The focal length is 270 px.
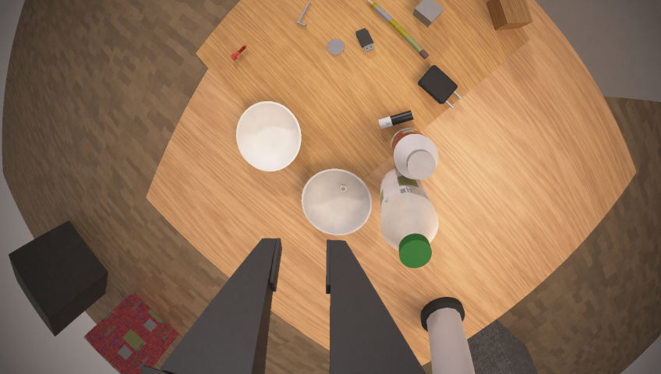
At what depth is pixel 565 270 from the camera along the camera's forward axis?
46.13 inches

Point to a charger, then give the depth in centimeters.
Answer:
(438, 85), 34.0 centimeters

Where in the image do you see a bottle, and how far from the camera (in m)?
[408, 218], 0.259 m

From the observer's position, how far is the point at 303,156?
426 millimetres

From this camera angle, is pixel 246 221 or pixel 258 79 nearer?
pixel 258 79

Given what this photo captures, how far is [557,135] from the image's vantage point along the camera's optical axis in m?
0.337

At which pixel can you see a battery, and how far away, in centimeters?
(396, 119), 37.0 centimeters

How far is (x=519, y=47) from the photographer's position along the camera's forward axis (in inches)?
12.20

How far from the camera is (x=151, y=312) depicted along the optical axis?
191.8cm

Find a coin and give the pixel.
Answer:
[335,47]

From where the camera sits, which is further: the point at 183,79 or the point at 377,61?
the point at 183,79

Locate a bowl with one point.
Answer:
(336, 202)

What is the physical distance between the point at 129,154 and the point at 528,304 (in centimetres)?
274.9

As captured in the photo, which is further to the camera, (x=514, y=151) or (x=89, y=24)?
(x=89, y=24)

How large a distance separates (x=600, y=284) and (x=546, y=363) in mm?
850

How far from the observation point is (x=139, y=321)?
175.9 cm

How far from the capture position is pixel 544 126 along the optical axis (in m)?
0.339

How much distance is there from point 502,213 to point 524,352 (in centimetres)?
171.8

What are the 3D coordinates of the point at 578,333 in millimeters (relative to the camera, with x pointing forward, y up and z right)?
(1284, -1165, 1979)

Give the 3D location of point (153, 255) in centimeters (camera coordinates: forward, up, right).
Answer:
(168.2, -51.5, -132.3)

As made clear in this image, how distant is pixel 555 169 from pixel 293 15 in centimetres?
50.1

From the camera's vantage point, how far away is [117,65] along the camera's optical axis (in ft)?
4.168

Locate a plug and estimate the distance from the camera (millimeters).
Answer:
(365, 40), 348 millimeters
